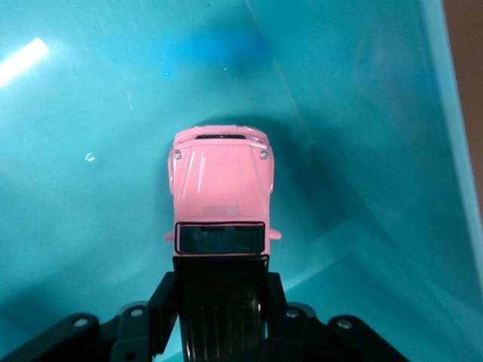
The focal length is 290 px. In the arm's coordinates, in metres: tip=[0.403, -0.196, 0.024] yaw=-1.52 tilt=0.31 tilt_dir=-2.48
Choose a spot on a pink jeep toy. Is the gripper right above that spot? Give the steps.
Pink jeep toy: pixel (220, 165)
Where the gripper would land: (223, 288)
Gap right in the image ≈ 0.003 m
Gap up in the image ≈ 0.070 m
Image right, in the arm's axes = (cos(yaw), sin(yaw)) = (cos(-1.52), sin(-1.52)) = (0.051, -0.999)
Image up, in the arm's axes = (-sin(yaw), cos(yaw)) = (0.999, 0.051)
Move = gap right × image right + gap up × image up = 0.003 × (0.051, -0.999) + 0.070 × (0.999, 0.051) = (0.070, 0.001) m
New position = tip + move = (0.403, -0.196) + (0.070, 0.001) = (0.473, -0.195) m
Distance to move = √(0.070² + 0.001²) = 0.070 m
Lined up (within 0.02 m)? 0.070 ≥ 0.02, so no
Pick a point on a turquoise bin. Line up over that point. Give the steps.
Turquoise bin: pixel (348, 83)
Where the gripper would land: (223, 288)
Gap right in the image ≈ 0.050 m
Gap up in the image ≈ 0.110 m
Image right, in the arm's axes = (cos(yaw), sin(yaw)) = (cos(-1.52), sin(-1.52)) = (0.051, -0.999)
Image up, in the arm's axes = (-sin(yaw), cos(yaw)) = (0.999, 0.051)
Move = gap right × image right + gap up × image up = 0.050 × (0.051, -0.999) + 0.110 × (0.999, 0.051) = (0.112, -0.044) m
New position = tip + move = (0.403, -0.196) + (0.112, -0.044) = (0.515, -0.240) m
Distance to move = √(0.112² + (-0.044)²) = 0.120 m
Lined up already (within 0.02 m)? 0.120 ≥ 0.02, so no
